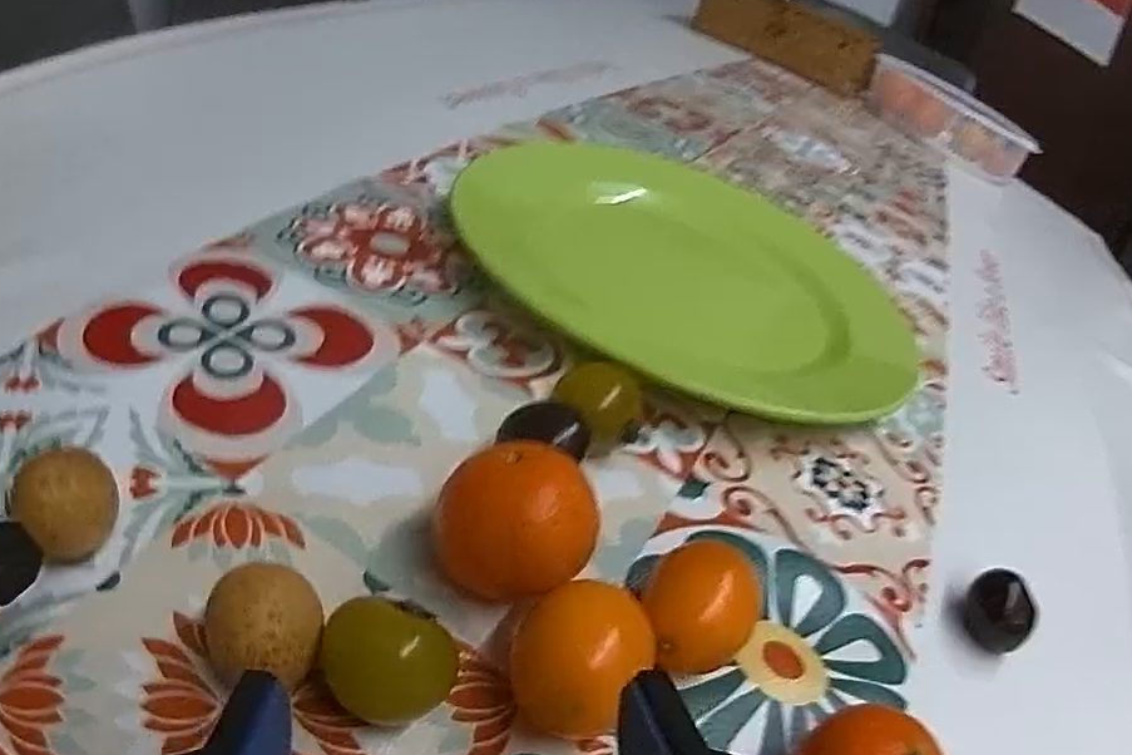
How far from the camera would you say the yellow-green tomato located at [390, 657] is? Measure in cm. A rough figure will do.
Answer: roughly 15 centimetres
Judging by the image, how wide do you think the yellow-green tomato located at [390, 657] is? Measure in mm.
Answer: roughly 28 millimetres
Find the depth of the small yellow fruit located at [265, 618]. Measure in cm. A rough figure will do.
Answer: roughly 15 centimetres
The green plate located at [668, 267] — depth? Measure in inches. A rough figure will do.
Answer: roughly 13 inches
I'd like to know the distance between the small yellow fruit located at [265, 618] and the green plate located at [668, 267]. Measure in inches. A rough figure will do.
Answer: roughly 10 inches
